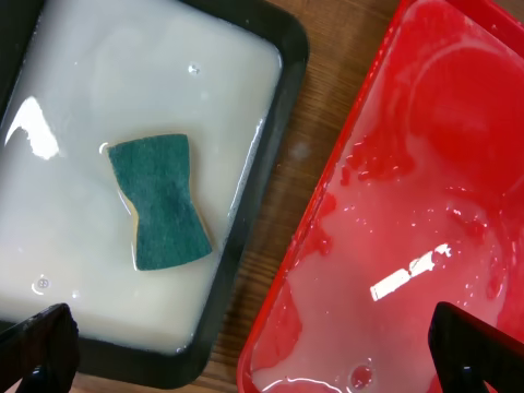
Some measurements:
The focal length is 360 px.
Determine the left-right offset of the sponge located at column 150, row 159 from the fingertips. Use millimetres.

Left: 76 mm

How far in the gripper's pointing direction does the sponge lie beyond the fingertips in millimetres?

173 mm

